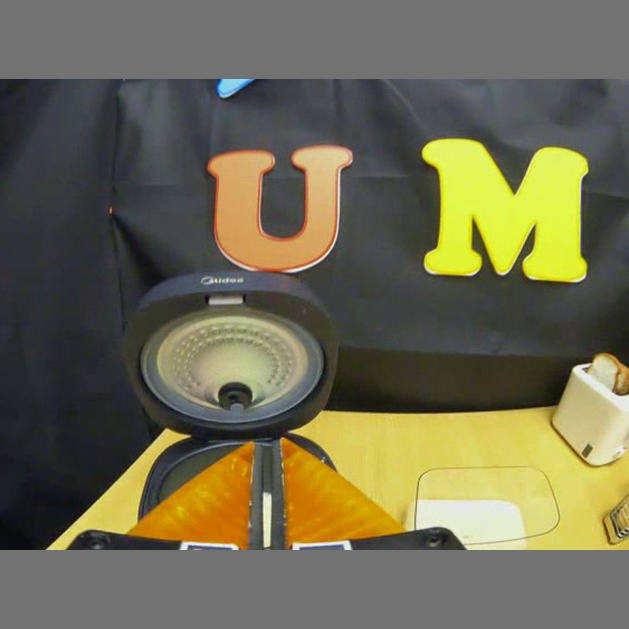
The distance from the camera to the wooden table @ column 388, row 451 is 23.3 inches.
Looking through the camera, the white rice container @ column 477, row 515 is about 15.0 inches away.
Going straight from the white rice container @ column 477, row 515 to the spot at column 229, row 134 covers 36.6 inches.
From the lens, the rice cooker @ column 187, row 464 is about 13.8 inches away.
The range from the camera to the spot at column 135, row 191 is 28.2 inches.
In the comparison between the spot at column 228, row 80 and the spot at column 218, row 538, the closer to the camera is the spot at column 218, row 538.
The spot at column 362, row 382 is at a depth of 28.4 inches.
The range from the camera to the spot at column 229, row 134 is 26.7 inches.
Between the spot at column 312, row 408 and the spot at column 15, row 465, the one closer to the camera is the spot at column 312, row 408.
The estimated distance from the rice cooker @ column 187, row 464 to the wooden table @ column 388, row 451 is 14.9 inches.
